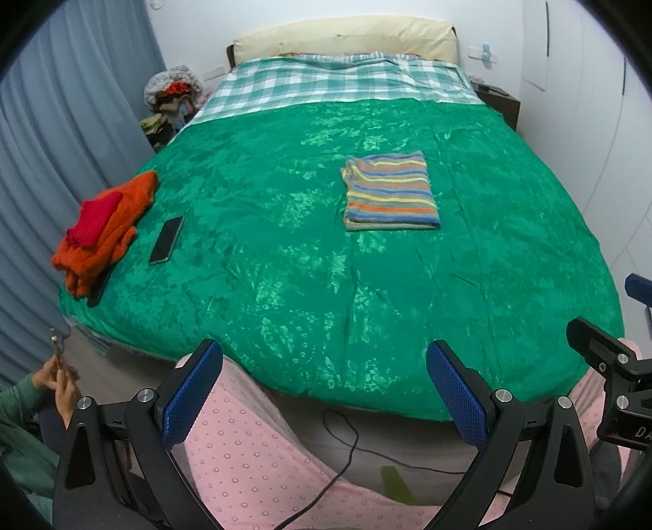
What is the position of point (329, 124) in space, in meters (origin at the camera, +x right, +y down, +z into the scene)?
(0.029, -0.552, 0.844)

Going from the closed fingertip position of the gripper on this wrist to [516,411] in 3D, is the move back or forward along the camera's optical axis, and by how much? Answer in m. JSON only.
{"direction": "back", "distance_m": 0.078}

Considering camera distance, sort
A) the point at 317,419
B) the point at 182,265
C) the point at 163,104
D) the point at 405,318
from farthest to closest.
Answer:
the point at 163,104 → the point at 317,419 → the point at 182,265 → the point at 405,318

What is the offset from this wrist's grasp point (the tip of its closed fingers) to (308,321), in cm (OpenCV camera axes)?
(-2.1, 4.3, 25.1)

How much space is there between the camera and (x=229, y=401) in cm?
26.3

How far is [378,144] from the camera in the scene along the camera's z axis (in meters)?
0.692

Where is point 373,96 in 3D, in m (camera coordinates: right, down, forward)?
(0.263, -0.897, 1.059)

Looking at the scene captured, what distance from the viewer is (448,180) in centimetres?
53.5

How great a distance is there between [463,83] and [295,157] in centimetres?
138.2

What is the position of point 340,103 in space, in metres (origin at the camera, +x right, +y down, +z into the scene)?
(0.090, -0.818, 1.037)

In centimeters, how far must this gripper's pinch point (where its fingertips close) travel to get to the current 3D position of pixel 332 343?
23.5

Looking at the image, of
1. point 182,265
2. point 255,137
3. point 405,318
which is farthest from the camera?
point 255,137

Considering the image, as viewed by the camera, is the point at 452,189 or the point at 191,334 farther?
the point at 452,189

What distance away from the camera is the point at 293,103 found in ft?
3.731

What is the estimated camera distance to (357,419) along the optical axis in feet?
2.143

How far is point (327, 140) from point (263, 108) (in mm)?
727

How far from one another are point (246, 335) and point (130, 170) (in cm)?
192.4

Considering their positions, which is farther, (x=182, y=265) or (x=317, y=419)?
(x=317, y=419)

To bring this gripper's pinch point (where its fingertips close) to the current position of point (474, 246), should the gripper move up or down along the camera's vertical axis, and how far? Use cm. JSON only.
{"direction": "up", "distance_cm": 8.0}

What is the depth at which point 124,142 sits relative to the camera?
1.301 meters

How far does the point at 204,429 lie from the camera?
224mm

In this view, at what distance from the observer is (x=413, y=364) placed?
1.038 ft

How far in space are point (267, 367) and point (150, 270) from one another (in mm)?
406

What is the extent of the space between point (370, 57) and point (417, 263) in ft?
5.229

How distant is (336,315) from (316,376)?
97mm

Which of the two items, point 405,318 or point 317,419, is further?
point 317,419

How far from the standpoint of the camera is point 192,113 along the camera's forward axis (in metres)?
1.750
